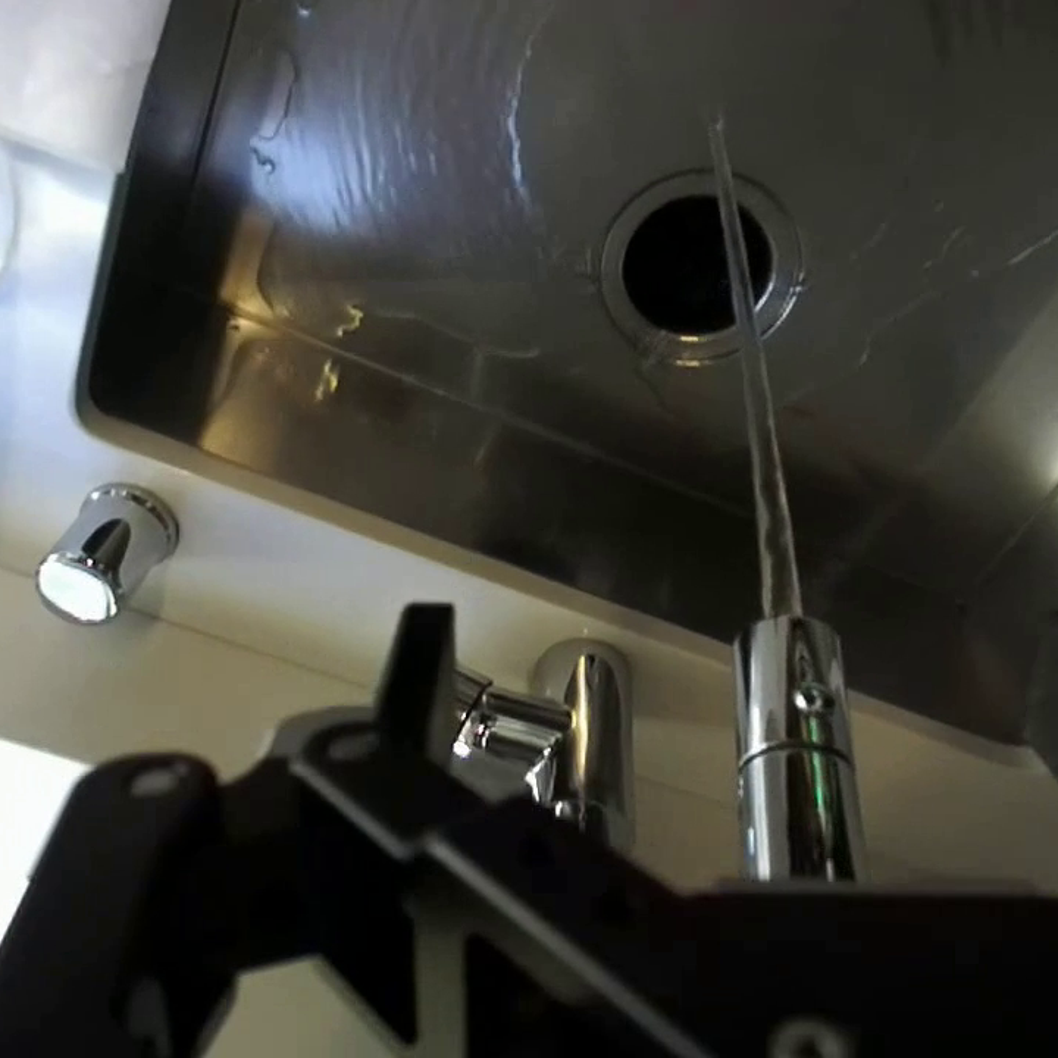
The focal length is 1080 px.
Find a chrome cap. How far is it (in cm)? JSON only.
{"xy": [105, 553], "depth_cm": 49.0}
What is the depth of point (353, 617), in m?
0.561
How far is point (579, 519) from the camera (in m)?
0.668
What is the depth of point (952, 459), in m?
0.700
